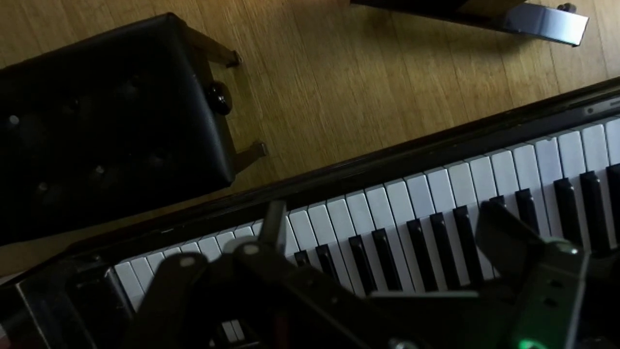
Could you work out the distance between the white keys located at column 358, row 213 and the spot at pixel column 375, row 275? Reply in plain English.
About 81 millimetres.
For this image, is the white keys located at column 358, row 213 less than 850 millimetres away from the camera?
Yes.
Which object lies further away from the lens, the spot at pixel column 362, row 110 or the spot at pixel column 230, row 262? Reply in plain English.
The more distant is the spot at pixel column 362, row 110.
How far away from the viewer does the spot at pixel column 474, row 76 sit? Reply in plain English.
Close to 1081 millimetres.
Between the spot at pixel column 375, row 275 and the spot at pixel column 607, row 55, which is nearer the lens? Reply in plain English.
The spot at pixel column 375, row 275 is closer to the camera.
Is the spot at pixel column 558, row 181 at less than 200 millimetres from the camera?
No.
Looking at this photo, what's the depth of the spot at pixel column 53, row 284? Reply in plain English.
Maybe 436 millimetres.
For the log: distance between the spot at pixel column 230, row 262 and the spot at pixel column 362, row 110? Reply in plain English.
1054 millimetres
